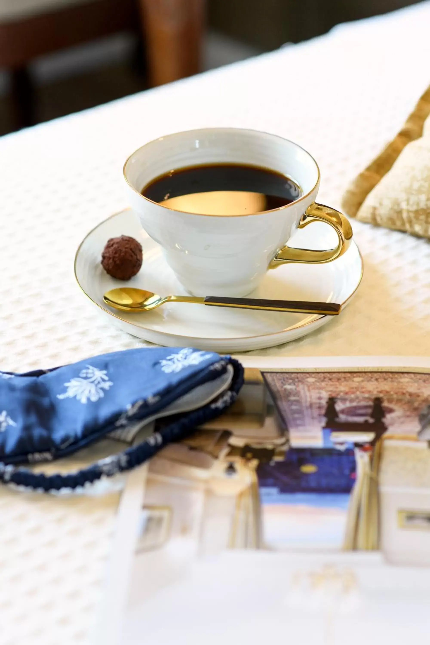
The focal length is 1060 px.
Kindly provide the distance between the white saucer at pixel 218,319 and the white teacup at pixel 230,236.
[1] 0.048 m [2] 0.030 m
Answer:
1
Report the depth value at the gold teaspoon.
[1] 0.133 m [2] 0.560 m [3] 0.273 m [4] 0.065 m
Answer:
2
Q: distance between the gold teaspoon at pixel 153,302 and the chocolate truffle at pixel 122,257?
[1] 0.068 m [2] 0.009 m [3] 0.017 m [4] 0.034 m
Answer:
4
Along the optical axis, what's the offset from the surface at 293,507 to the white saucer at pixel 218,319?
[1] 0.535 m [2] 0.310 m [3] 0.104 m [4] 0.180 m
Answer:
3
